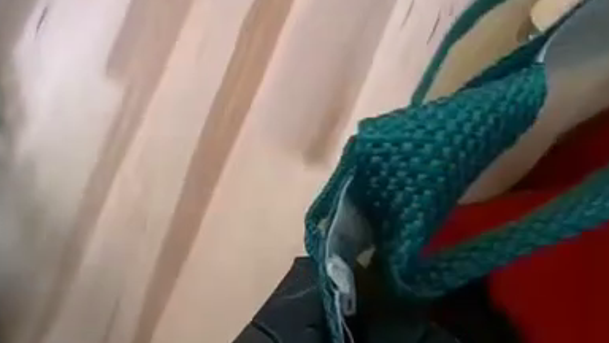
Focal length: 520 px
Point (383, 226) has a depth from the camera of 9 centimeters.
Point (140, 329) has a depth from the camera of 21 centimeters.
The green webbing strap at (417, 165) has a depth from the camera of 9 centimeters.
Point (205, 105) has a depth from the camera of 23 centimeters.
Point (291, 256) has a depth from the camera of 22 centimeters.
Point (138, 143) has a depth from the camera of 23 centimeters.
